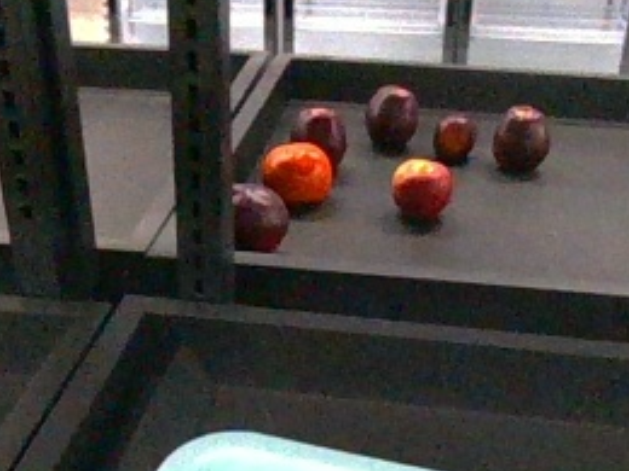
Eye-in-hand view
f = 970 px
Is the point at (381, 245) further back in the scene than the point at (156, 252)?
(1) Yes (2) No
1
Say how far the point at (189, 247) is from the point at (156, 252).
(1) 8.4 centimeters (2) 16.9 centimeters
1
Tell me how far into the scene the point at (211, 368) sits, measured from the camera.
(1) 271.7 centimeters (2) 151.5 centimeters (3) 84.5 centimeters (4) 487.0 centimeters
3
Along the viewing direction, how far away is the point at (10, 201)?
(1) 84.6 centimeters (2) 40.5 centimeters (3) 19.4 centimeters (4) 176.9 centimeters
1
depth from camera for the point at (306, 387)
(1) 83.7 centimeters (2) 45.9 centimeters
1
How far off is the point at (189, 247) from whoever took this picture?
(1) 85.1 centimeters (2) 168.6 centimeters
1
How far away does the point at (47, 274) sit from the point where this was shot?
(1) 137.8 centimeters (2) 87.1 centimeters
2
